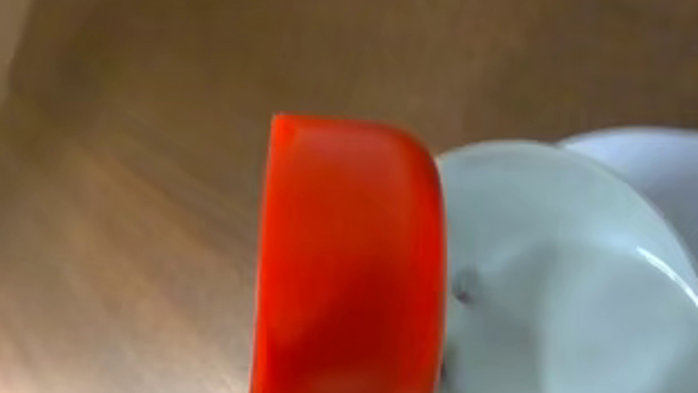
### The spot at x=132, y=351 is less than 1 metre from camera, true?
Yes

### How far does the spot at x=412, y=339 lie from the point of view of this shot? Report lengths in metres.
The camera is separated from the spot at x=412, y=339 by 0.098 metres.

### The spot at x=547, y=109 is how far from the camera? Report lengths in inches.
The spot at x=547, y=109 lies at roughly 11.4 inches from the camera.

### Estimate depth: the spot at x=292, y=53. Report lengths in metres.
The spot at x=292, y=53 has a depth from the camera of 0.418 metres.

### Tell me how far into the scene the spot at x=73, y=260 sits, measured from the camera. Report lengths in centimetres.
The depth of the spot at x=73, y=260 is 58.5 centimetres.

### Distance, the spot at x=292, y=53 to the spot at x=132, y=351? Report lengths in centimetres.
The segment joining the spot at x=292, y=53 and the spot at x=132, y=351 has a length of 22.6 centimetres.

